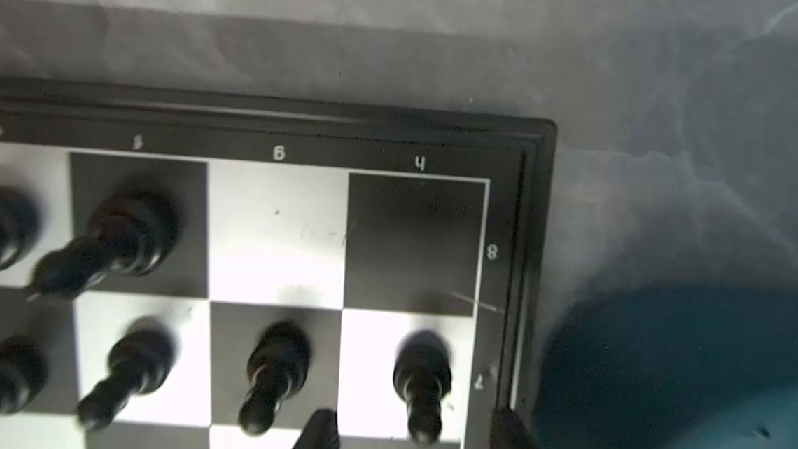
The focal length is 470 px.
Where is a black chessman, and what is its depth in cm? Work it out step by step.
Position in the image: (281, 357)
Endpoints: (247, 373), (302, 387)
Span in the image = sqrt((302 - 247)**2 + (387 - 373)**2) = 57 px
True span ~ 1.4 cm
Distance = focal length * true span / span in the image = 470 * 1.4 / 57 = 11.5 cm
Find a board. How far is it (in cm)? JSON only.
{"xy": [365, 220], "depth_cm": 12.2}
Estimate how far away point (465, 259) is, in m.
0.124
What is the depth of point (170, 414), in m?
0.131
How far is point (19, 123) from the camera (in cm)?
11.8
